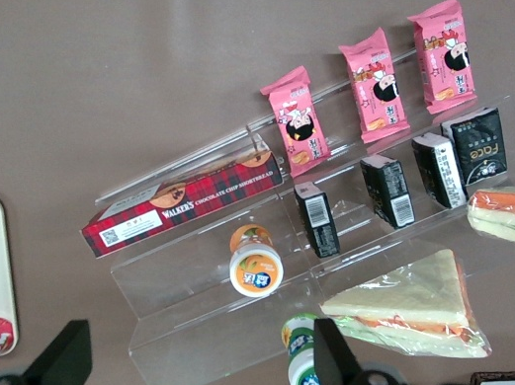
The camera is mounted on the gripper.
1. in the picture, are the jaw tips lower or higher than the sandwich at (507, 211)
lower
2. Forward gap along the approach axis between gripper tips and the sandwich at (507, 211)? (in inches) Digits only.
8.4
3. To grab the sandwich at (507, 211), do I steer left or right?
right
